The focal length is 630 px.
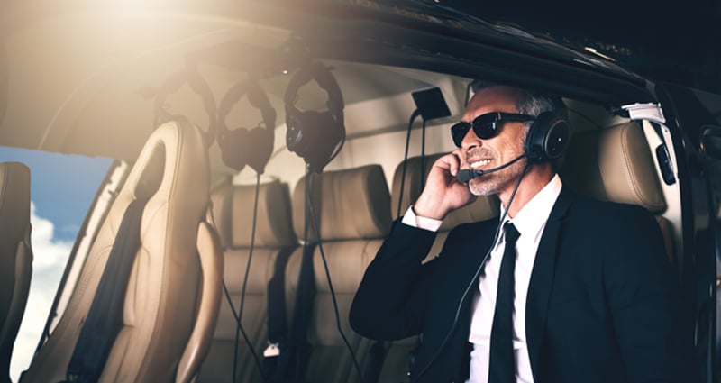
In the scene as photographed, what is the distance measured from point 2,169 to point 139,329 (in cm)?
51

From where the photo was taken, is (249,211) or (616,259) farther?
(249,211)

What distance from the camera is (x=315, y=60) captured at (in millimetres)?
1463

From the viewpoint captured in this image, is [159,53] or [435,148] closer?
[159,53]

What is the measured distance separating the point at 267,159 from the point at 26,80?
84 centimetres

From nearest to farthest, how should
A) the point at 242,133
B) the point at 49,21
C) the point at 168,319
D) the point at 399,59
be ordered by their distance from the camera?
1. the point at 49,21
2. the point at 399,59
3. the point at 168,319
4. the point at 242,133

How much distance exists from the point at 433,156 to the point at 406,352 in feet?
2.64

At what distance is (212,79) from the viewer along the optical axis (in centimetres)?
276

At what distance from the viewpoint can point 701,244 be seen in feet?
5.19

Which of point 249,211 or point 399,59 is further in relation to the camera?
point 249,211

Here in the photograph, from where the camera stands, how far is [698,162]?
1.61 metres

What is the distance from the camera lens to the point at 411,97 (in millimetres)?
2785

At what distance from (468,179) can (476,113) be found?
0.27 m

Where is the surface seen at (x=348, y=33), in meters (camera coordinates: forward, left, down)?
(1.05, 0.02, -0.26)

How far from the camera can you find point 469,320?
1.68 metres

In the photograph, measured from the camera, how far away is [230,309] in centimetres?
332

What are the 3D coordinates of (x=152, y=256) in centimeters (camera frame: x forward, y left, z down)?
(151, 49, 15)

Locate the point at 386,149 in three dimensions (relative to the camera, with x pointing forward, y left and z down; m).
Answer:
(2.99, -0.12, -0.20)

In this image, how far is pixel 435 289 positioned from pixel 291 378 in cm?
131

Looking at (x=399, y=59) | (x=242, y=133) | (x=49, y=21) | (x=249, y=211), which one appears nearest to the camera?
(x=49, y=21)

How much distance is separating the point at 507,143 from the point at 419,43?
674 millimetres

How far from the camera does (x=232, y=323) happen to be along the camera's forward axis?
130 inches

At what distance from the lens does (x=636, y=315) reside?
1408 millimetres
